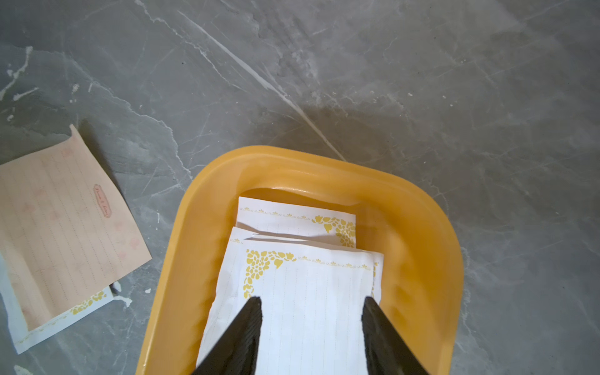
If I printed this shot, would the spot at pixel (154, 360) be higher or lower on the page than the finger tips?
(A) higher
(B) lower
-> B
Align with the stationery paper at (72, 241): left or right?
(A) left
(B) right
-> A
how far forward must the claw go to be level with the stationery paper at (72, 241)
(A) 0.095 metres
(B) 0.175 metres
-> A
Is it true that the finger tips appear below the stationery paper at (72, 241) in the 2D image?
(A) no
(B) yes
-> B
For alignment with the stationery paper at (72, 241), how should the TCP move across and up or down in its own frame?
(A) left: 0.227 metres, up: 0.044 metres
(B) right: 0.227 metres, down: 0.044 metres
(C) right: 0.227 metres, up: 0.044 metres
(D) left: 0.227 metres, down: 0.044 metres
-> D
